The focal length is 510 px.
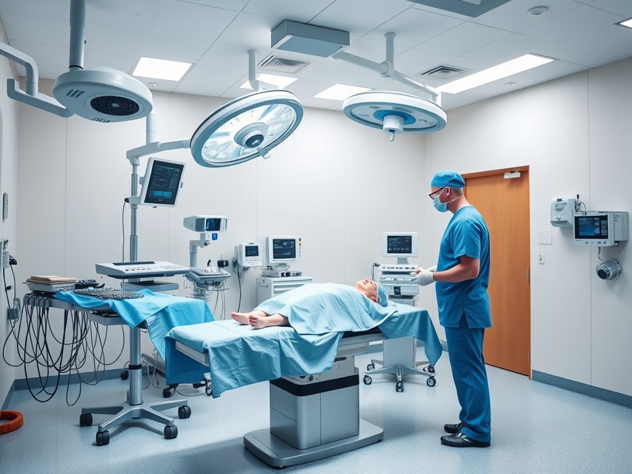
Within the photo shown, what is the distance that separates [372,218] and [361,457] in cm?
317

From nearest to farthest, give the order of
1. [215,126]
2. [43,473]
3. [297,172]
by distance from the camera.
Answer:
[215,126] < [43,473] < [297,172]

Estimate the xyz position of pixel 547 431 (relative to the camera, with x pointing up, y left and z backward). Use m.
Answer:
(-1.25, -1.49, -3.30)

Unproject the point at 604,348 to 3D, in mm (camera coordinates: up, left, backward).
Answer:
(-867, -2246, -3990)

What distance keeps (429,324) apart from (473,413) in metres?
0.56

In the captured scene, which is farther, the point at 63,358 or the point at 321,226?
the point at 321,226

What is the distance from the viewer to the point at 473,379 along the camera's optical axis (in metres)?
2.98

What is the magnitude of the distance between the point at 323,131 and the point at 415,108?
9.18ft

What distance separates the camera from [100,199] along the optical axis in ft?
14.7

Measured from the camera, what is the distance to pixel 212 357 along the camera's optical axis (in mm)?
2355

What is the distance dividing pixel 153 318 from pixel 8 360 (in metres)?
1.61

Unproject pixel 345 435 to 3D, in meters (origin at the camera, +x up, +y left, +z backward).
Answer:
(-1.16, -0.18, -3.00)

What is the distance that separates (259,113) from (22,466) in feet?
7.48

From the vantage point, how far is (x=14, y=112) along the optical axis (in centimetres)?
402

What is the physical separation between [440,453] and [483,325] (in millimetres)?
774

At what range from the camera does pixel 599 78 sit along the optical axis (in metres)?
4.06

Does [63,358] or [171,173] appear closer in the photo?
[171,173]

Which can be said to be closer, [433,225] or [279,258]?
[279,258]

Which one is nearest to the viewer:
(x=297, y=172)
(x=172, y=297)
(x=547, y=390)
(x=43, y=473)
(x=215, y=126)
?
(x=215, y=126)

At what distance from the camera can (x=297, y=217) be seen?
5281 mm

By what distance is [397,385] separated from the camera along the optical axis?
4.13m

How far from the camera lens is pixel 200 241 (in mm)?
4273

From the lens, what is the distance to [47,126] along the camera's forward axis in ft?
14.1
